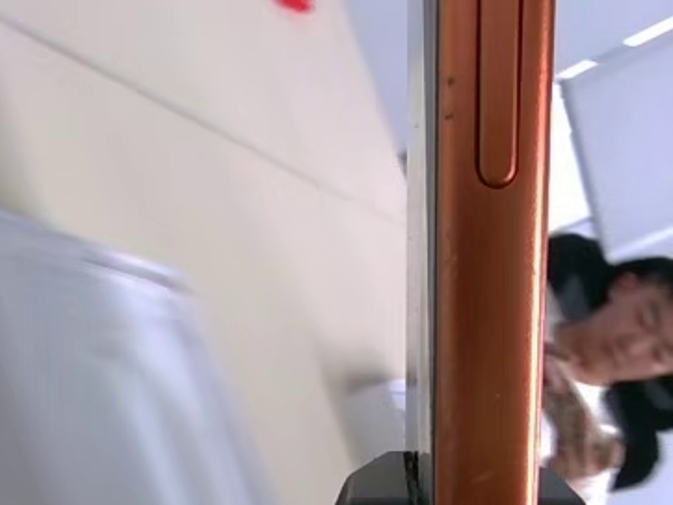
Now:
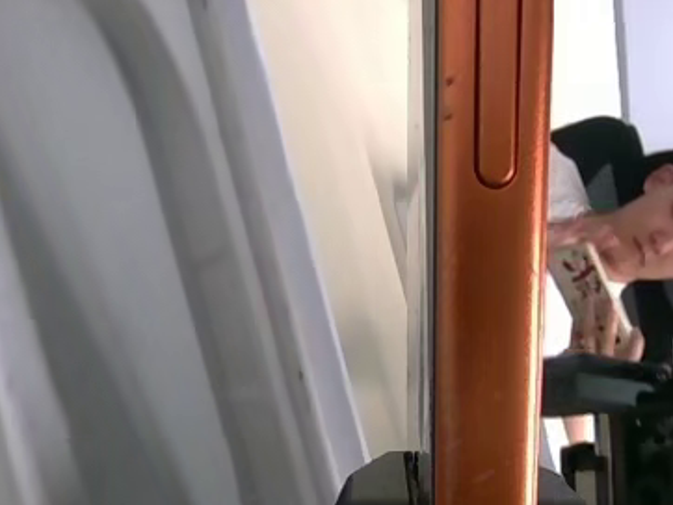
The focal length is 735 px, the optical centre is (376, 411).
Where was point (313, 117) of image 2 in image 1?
[271, 356]
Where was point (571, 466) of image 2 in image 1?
out of view
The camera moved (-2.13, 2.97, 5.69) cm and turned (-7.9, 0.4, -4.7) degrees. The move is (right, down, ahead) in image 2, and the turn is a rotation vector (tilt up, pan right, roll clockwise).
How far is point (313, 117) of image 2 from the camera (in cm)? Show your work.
Same point in image 1: (271, 356)
Lens distortion: small
Corrected for the turn = (271, 356) rotated by (7.9, -0.4, 4.7) degrees = (273, 243)
Shift in y = 243 - 117 = 126 px
Pixels from centre = 243 - 411 = -168 px
Depth = (focal length * move down - pixels from centre * move ahead) / shift = (735 * 2.97 - (-168) * 5.69) / 126 = (2182.95 - (-955.92)) / 126 = 3138.87 / 126 = 24.9 cm
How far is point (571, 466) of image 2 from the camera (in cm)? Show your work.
Same point in image 1: out of view, so can't triangulate
Depth ~ 23.3 cm
